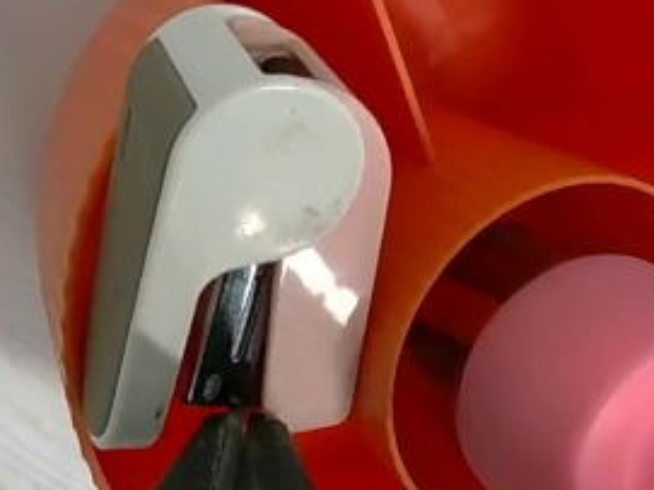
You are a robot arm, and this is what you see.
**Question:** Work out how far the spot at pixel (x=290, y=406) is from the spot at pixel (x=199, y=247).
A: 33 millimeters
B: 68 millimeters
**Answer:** A

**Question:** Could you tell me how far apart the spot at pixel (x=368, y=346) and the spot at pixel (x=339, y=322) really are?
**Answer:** 9 millimeters

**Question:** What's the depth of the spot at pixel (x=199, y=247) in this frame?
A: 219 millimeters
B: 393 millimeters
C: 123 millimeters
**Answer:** C

